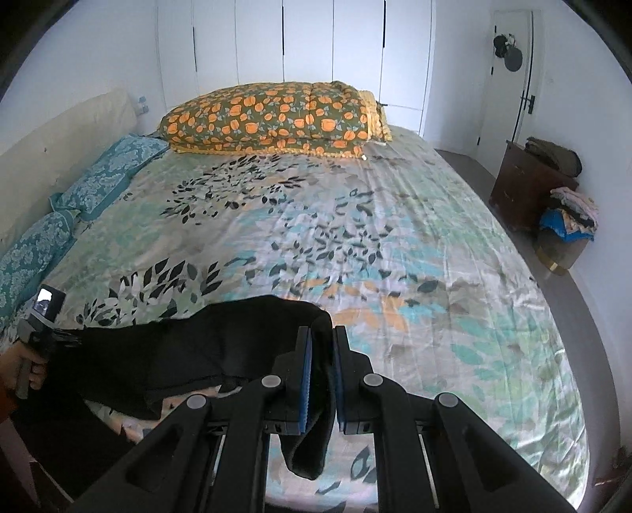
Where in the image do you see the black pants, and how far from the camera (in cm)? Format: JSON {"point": [178, 351], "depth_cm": 31.3}
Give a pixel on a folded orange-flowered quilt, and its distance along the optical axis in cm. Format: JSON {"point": [277, 115], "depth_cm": 73.8}
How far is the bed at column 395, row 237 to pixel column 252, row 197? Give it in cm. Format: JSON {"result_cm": 39.6}
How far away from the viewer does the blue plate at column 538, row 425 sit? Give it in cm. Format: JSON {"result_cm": null}
